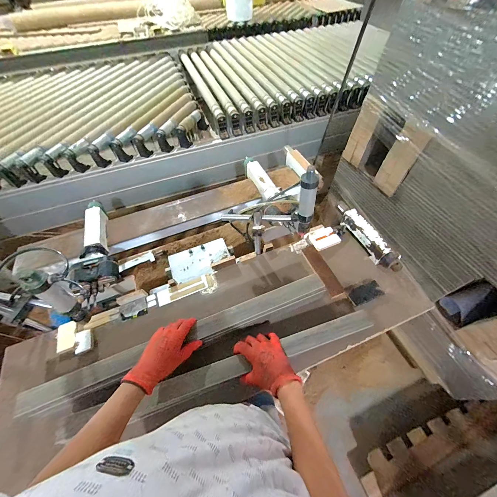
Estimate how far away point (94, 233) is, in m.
0.87
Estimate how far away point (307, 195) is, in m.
0.66
